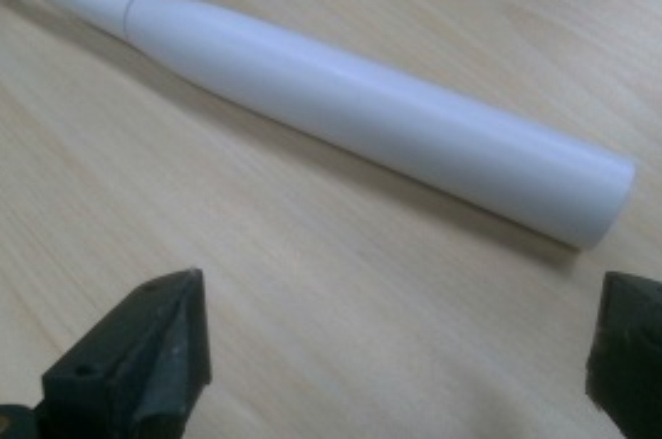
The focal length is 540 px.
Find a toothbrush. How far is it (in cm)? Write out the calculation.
Pixel: (347, 90)
Endpoints: (290, 126), (322, 43)
Apparent size = √((322 - 290)² + (126 - 43)²) = 89 px
Physical size ≈ 2.5 cm
Distance from the camera = focal length · physical size / apparent size = 540 · 2.5 / 89 = 15.2 cm
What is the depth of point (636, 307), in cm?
8.4
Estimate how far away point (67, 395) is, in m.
0.062
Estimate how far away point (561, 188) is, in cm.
13.6
